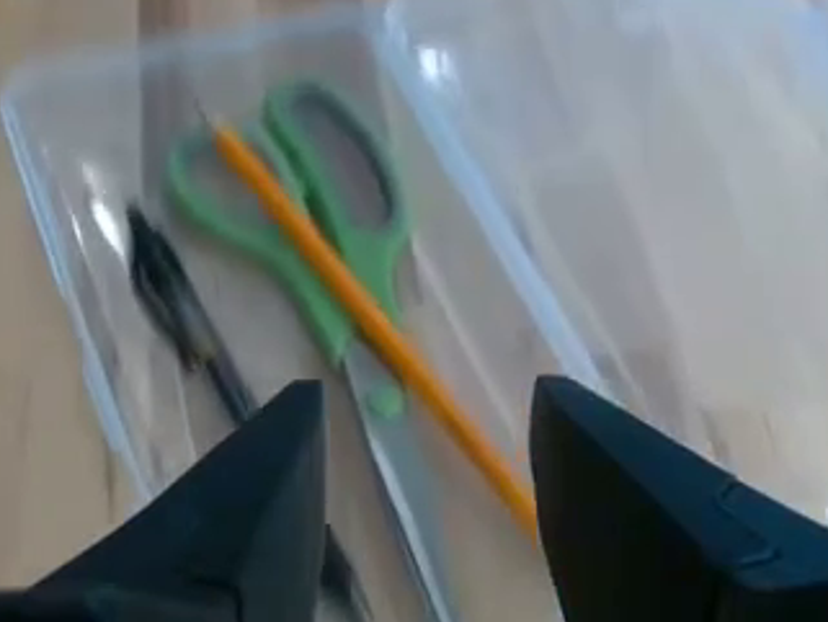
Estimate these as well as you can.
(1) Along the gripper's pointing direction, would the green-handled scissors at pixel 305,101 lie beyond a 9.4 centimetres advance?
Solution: yes
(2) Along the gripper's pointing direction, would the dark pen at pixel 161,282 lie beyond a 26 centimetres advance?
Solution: no
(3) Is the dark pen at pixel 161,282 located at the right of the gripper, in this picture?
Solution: no
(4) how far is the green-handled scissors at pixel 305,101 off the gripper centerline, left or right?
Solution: 1 inch left
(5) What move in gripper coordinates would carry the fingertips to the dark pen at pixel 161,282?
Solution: left by 6.6 centimetres, down by 3.6 centimetres, forward by 14.1 centimetres
